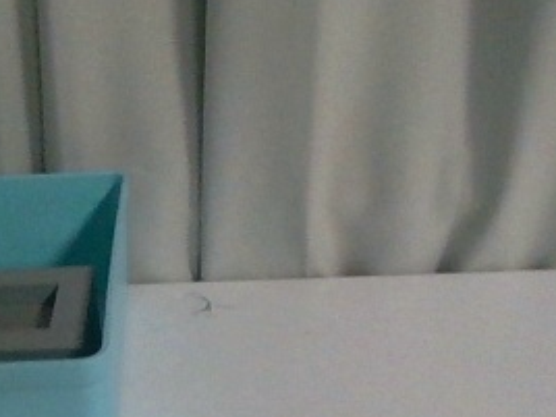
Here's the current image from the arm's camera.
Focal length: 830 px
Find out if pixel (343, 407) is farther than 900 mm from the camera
No

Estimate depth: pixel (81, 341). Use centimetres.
44.0

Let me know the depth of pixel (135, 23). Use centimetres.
55.5

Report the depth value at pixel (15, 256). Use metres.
0.599

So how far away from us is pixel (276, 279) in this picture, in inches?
26.0

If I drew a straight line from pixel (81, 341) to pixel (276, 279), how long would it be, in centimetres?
24.5

